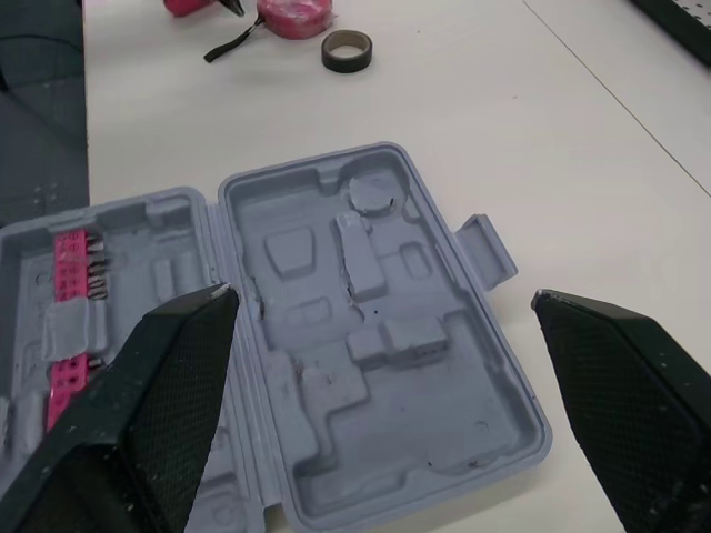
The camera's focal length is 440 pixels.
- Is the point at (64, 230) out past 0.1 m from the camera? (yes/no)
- Yes
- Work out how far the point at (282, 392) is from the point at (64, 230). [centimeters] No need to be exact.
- About 16 cm
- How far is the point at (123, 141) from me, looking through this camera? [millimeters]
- About 304 mm
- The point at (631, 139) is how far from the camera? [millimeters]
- About 317 mm
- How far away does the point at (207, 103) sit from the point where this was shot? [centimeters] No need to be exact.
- About 32 cm
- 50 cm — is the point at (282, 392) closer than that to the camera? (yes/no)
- Yes
